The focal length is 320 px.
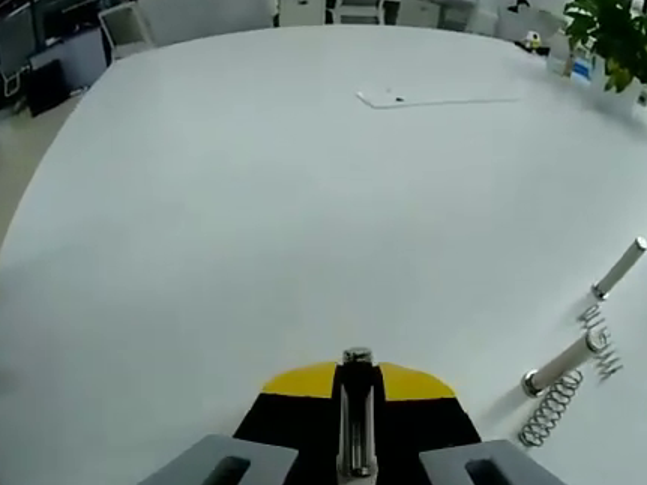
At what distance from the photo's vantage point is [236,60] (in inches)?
20.09

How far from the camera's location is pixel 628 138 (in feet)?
1.325

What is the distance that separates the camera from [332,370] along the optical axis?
10.4 cm

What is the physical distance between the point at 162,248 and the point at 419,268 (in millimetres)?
177

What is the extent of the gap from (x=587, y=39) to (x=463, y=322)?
824mm

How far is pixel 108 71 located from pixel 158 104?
412 mm

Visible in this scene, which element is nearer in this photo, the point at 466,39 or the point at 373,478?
the point at 373,478

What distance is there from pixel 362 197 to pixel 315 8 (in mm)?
2733

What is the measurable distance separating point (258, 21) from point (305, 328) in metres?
1.121

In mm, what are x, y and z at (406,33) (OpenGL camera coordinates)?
(226, 610, -759)

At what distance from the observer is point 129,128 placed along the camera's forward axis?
0.335 meters

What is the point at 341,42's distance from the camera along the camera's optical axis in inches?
24.32

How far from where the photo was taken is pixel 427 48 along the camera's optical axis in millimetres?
629

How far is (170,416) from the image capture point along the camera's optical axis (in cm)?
13.2

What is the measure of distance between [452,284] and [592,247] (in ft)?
0.513

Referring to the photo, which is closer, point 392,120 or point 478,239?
point 478,239

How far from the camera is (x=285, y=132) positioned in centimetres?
31.1

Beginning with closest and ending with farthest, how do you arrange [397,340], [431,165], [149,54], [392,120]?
[397,340]
[431,165]
[392,120]
[149,54]

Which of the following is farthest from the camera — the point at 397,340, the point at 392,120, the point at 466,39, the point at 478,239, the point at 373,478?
the point at 466,39

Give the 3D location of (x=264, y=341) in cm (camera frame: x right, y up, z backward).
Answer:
(-3.2, -5.3, -16.4)

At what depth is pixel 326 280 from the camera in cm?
19.2

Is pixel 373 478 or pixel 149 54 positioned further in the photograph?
pixel 149 54

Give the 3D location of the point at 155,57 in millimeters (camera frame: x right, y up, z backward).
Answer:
(-423, 427, -592)
